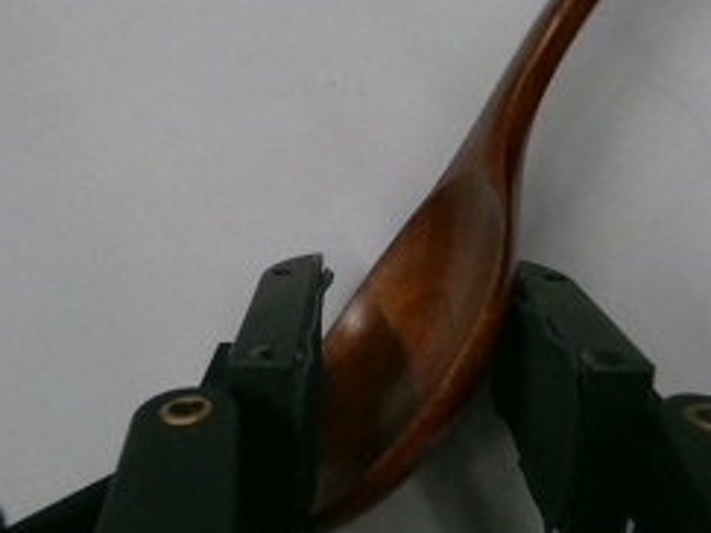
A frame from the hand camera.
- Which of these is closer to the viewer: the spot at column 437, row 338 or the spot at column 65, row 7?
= spot at column 437, row 338
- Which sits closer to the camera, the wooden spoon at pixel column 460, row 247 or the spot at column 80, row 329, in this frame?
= wooden spoon at pixel column 460, row 247
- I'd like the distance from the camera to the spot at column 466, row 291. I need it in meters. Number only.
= 0.088
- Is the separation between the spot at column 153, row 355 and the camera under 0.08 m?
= No
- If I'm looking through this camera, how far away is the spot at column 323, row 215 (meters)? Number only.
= 0.126
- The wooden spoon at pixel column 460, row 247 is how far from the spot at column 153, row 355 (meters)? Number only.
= 0.062
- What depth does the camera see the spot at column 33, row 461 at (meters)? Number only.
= 0.112
